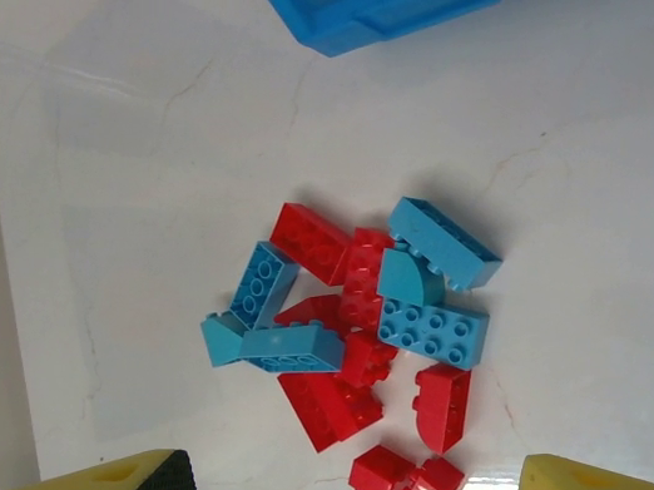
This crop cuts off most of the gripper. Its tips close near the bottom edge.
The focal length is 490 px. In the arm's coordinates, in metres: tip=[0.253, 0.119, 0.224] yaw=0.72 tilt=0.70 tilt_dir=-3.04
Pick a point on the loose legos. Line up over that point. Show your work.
Loose legos: at (356, 336)
Where the gripper would land: (572, 334)
Error right in the image ≈ -0.122 m
Error up in the image ≈ -0.009 m
Image right, in the arm's axes = (cos(yaw), sin(yaw)) = (cos(0.72), sin(0.72)) = (0.752, 0.659)
Image up, in the arm's axes = (-sin(yaw), cos(yaw)) = (-0.659, 0.752)
Move = error right × image right + error up × image up = -0.122 × (0.752, 0.659) + (-0.009) × (-0.659, 0.752) = (-0.086, -0.087) m
Goal = tip + move = (0.253, 0.119) + (-0.086, -0.087) = (0.167, 0.032) m
Distance to move = √((-0.086)² + (-0.087)²) = 0.122 m
Lined up already (within 0.02 m)? 0.122 ≥ 0.02, so no
